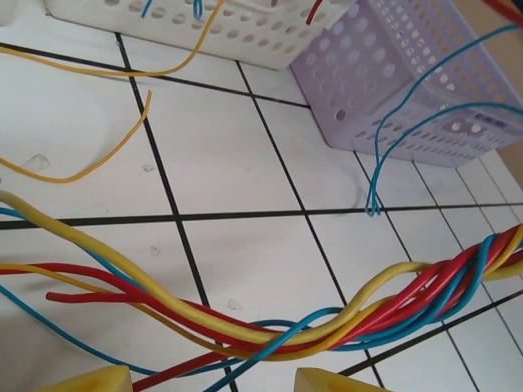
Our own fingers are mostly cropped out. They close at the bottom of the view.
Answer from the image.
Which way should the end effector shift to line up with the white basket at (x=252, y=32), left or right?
right
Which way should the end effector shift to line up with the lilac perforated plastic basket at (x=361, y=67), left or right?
right
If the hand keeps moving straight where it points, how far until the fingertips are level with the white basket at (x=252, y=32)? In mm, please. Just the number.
241
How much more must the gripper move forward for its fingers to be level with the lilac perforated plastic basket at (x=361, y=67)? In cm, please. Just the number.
24
